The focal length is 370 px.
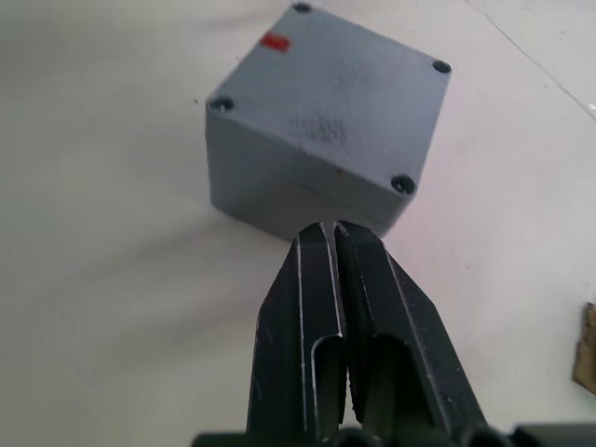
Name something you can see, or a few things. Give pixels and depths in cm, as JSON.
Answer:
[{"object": "lid", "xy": [345, 98], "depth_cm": 13.1}]

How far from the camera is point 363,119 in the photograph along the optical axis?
127 mm

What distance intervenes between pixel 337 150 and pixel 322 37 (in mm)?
61

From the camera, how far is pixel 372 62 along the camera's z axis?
146mm

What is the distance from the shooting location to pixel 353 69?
0.14 m

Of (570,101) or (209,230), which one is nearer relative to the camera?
(209,230)

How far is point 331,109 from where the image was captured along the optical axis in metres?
0.13

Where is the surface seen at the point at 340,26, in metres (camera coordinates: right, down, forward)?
(0.018, -0.083, 0.155)

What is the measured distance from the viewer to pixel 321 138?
118mm

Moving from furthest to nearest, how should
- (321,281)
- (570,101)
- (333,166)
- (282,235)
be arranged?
(570,101)
(282,235)
(333,166)
(321,281)

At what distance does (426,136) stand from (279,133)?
5.4 cm

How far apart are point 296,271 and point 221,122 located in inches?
2.63

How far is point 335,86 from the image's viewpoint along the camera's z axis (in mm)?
134

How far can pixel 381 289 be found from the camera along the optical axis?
0.07 m

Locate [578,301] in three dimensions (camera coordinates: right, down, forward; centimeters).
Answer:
(14.1, 4.1, 18.2)

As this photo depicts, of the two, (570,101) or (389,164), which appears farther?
(570,101)

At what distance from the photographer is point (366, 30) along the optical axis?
158 millimetres

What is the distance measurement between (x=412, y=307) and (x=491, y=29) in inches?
13.43
